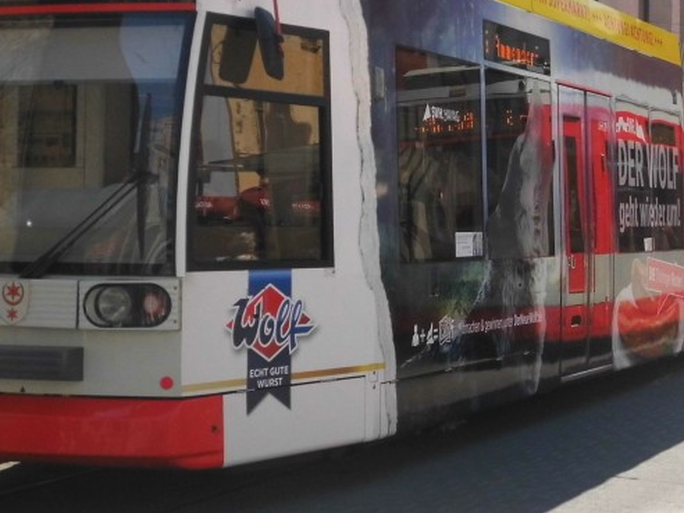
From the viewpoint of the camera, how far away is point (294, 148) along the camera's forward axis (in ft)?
29.4

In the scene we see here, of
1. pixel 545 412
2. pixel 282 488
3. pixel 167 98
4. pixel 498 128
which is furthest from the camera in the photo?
pixel 545 412

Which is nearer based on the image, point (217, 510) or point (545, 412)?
point (217, 510)

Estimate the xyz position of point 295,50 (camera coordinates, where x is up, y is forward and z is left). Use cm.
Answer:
(107, 902, 24)

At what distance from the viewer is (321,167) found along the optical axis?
917 centimetres

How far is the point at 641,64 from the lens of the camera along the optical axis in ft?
49.6

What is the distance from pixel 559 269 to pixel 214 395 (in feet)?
15.7

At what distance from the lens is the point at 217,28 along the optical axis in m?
8.47

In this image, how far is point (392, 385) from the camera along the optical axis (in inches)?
387

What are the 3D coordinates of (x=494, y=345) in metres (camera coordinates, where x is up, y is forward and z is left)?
(-0.58, 11.37, -1.00)

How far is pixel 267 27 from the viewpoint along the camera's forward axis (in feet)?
27.9

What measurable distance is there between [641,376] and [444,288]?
669 centimetres

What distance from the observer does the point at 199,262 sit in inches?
329

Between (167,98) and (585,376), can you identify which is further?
(585,376)

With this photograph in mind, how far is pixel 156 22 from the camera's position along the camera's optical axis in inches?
330

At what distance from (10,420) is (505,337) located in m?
4.06

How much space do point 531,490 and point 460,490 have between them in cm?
40

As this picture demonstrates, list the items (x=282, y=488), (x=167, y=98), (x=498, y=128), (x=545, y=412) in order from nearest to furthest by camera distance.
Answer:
(x=167, y=98) → (x=282, y=488) → (x=498, y=128) → (x=545, y=412)

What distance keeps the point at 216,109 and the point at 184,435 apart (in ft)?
5.14

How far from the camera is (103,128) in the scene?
27.5 ft

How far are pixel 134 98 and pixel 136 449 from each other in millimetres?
1659

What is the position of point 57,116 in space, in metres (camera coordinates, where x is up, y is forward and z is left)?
(0.68, 8.47, 1.37)
